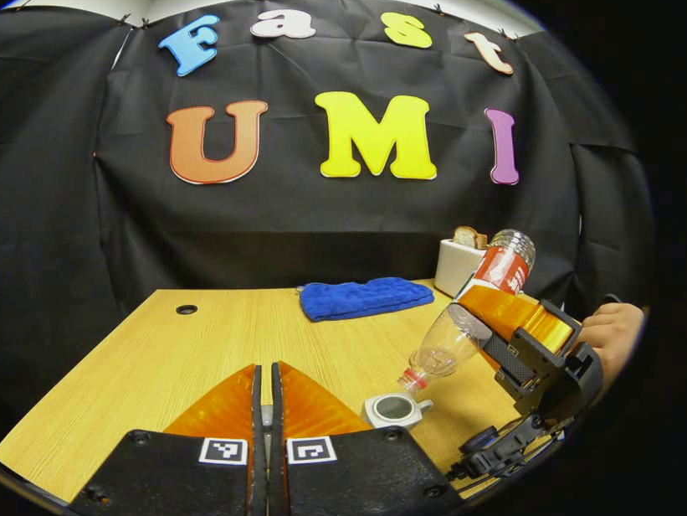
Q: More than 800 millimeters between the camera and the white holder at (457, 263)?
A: no
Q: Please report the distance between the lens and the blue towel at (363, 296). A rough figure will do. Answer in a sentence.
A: It's 635 millimeters away.
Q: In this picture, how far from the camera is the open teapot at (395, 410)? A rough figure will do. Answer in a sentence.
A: I'd estimate 234 millimeters.
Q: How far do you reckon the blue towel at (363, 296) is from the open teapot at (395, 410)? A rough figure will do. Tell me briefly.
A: 408 millimeters or so.
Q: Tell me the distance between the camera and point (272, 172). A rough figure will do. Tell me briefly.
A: 650 millimeters, roughly.
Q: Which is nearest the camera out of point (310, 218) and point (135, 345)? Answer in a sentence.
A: Point (135, 345) is nearer.
